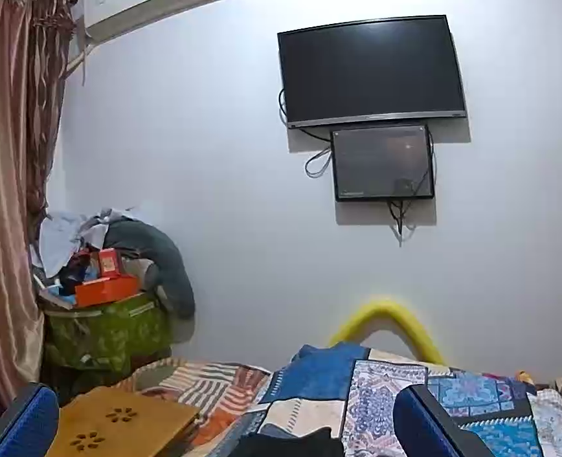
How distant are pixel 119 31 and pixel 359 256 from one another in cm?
170.3

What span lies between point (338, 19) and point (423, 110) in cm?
53.7

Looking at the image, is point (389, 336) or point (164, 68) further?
point (164, 68)

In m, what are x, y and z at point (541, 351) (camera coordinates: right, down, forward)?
(1.129, 0.469, 1.373)

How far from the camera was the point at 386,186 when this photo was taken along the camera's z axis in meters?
1.488

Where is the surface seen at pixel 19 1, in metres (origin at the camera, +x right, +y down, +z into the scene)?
(-1.357, -1.325, 1.587)

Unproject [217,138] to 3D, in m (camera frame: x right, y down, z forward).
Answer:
(-0.279, -0.408, 1.756)

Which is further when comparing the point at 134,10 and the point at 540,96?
the point at 134,10

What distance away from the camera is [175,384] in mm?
1047

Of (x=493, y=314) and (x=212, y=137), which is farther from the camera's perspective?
(x=212, y=137)

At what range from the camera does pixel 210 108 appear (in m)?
1.757

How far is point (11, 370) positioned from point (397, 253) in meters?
1.693

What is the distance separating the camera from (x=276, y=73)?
165.0cm

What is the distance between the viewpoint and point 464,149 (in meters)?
1.441

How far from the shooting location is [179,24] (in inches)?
69.65

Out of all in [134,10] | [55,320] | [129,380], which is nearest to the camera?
[129,380]

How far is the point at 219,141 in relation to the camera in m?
1.755

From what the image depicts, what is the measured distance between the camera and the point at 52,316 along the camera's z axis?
59.85 inches

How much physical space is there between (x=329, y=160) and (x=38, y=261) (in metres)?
1.400

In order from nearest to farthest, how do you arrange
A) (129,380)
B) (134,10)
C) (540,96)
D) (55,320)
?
(129,380), (540,96), (55,320), (134,10)

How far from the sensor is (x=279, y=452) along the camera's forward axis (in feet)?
1.856

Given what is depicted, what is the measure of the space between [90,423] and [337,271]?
44.44 inches

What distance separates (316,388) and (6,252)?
4.793 feet
